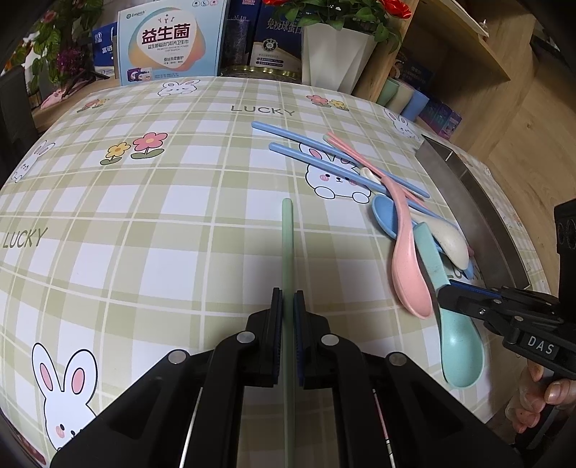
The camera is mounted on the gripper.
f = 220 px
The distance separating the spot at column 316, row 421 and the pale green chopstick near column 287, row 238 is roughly 123 mm.
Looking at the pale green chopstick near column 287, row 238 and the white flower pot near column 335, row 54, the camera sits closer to the pale green chopstick.
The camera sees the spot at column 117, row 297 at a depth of 105 mm.
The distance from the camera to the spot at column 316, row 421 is 92 mm.
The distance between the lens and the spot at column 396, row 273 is 148 mm.
